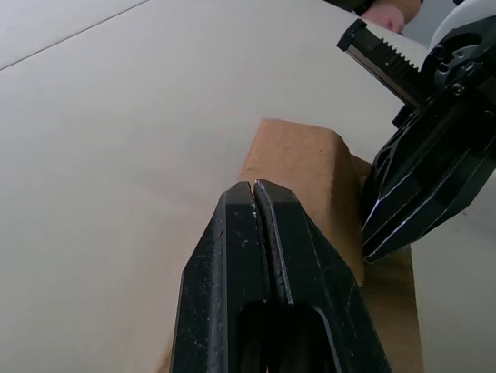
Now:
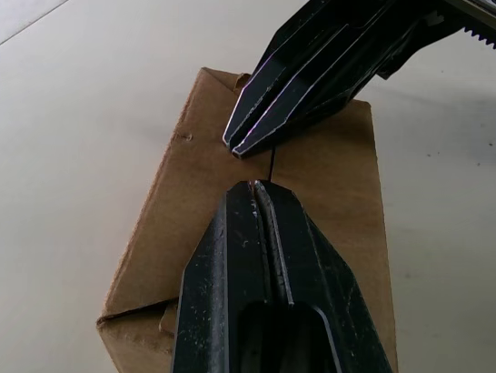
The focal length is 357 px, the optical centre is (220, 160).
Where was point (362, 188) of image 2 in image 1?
moved
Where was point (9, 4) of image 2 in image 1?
[45, 15]
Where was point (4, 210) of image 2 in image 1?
[31, 211]
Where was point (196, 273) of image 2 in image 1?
on the gripper
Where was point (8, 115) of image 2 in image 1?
[39, 120]
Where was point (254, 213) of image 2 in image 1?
on the gripper
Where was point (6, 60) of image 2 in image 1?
[40, 67]
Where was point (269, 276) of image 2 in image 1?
on the gripper
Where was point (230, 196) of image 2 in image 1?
on the gripper
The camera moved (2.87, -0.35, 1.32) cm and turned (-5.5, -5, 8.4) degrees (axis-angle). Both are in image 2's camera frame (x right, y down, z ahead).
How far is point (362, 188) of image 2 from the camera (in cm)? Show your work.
Same point in image 1: it moved, so can't triangulate
Depth by eye ≈ 11.3 cm
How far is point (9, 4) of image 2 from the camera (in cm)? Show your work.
Same point in image 1: (45, 15)
Lens distortion: small
With the camera's turn undone = (45, 15) rotated by (5.5, 5, -8.4) degrees = (54, 6)
Parallax in x = 54 - 9 = 45 px
Pixels from centre = 54 - 220 = -166 px
Depth = (focal length · move right - pixels from centre · move ahead) / parallax = (357 · 2.87 - (-166) · 1.32) / 45 = (1024.59 - (-219.12)) / 45 = 1243.71 / 45 = 27.6 cm
